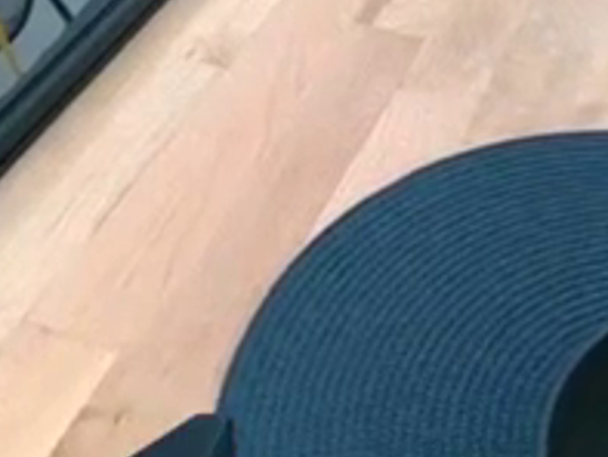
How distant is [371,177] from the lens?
0.498m

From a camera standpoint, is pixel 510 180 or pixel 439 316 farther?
pixel 510 180

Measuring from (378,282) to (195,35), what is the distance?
0.725 ft

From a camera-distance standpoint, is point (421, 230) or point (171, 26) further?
point (171, 26)

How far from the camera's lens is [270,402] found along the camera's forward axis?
401 millimetres

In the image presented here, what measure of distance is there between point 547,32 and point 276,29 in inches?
6.24

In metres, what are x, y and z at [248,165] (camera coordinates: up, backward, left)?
(0.032, -0.509, 0.027)

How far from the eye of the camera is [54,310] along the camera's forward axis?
17.55 inches

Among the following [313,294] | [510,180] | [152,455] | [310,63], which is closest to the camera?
[152,455]

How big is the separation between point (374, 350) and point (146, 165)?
16.7 centimetres

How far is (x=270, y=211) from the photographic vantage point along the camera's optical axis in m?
0.485

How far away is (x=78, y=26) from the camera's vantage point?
573 mm

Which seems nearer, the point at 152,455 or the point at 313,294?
the point at 152,455

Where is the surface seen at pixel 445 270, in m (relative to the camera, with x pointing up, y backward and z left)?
(-0.019, -0.447, -0.065)

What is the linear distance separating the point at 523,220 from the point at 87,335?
205 millimetres

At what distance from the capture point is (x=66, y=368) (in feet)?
1.387

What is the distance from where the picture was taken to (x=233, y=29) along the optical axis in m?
0.594

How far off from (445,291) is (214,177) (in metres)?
0.136

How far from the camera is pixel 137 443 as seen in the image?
395 mm

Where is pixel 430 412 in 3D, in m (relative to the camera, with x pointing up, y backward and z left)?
(-0.073, -0.395, -0.051)

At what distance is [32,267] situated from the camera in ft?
1.525

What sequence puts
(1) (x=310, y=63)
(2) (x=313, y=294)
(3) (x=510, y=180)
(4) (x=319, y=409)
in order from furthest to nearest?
1. (1) (x=310, y=63)
2. (3) (x=510, y=180)
3. (2) (x=313, y=294)
4. (4) (x=319, y=409)

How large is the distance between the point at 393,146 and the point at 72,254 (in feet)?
0.552
